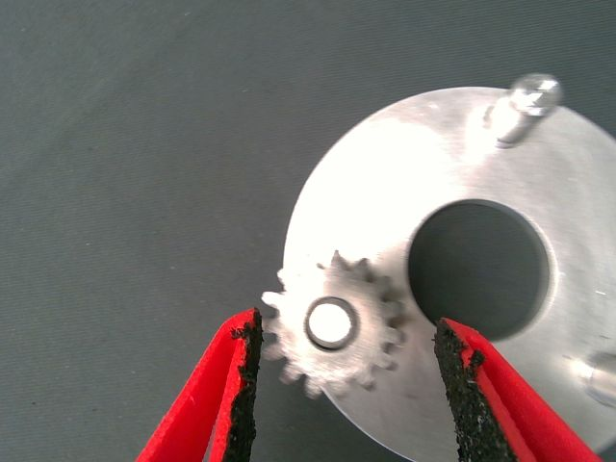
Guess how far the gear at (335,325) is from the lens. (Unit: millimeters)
around 96 mm
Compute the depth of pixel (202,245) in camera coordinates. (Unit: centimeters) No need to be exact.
around 14 cm
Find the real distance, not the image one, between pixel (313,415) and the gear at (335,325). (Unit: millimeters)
around 54 mm
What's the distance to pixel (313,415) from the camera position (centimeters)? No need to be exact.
around 13 cm
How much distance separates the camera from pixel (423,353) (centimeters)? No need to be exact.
around 13 cm
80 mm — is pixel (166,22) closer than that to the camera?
no
